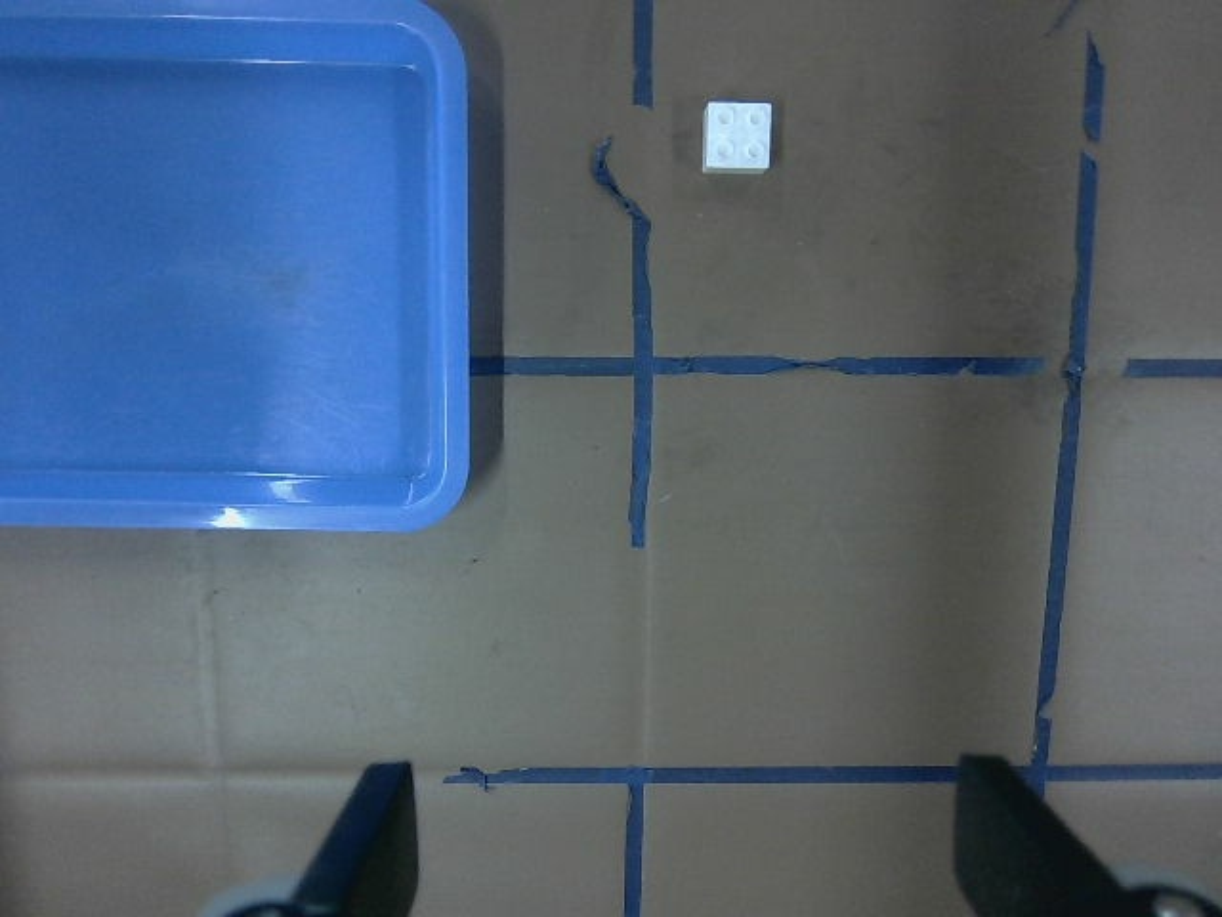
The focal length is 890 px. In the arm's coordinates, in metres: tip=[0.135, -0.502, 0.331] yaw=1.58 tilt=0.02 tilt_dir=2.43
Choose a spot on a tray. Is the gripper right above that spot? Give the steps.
Tray: at (235, 172)
Spot straight below the gripper: (628, 506)
Error right in the picture ≈ -0.203 m
Error up in the picture ≈ 0.182 m
Picture right, in the arm's axes = (cos(yaw), sin(yaw)) = (cos(1.58), sin(1.58)) = (-0.009, 1.000)
Picture up, in the arm's axes = (-sin(yaw), cos(yaw)) = (-1.000, -0.009)
Move = error right · picture right + error up · picture up = -0.203 · (-0.009, 1.000) + 0.182 · (-1.000, -0.009) = (-0.180, -0.205) m
Target = tip + move = (0.135, -0.502) + (-0.180, -0.205) = (-0.045, -0.707) m
Length of the move = √((-0.180)² + (-0.205)²) = 0.273 m
Lined up (within 0.02 m)? 0.273 ≥ 0.02, so no
